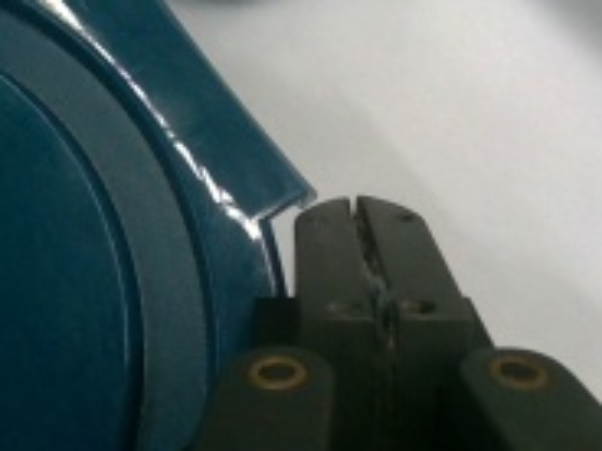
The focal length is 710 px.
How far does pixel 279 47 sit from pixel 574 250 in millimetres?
89

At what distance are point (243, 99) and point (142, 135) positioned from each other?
9.4 centimetres

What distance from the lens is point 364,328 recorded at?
0.079 metres

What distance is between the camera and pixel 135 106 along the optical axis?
0.086 metres

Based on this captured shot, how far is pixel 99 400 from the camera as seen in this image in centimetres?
8.1

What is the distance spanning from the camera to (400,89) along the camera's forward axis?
18.1 centimetres

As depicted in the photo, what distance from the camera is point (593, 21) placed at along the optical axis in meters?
0.191

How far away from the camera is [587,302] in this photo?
0.556ft

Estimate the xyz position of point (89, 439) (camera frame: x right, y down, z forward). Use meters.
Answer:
(-0.024, 0.024, 0.081)

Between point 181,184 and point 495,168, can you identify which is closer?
point 181,184

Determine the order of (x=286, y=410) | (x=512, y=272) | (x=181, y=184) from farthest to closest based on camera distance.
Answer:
(x=512, y=272) → (x=181, y=184) → (x=286, y=410)

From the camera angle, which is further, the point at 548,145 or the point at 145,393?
the point at 548,145

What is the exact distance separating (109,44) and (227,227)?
2.7cm

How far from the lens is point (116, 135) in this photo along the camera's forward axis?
0.086m

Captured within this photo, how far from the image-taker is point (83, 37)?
87 millimetres

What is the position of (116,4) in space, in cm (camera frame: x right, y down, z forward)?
(-2.3, -2.8, 8.8)

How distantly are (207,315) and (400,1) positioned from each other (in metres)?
0.131

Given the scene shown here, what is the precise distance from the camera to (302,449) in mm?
59

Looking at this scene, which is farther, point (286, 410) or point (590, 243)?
point (590, 243)

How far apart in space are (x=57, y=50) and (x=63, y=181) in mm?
17

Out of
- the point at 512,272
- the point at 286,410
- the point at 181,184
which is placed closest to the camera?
the point at 286,410

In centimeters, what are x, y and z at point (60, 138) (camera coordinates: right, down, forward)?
(-2.9, -1.0, 8.4)
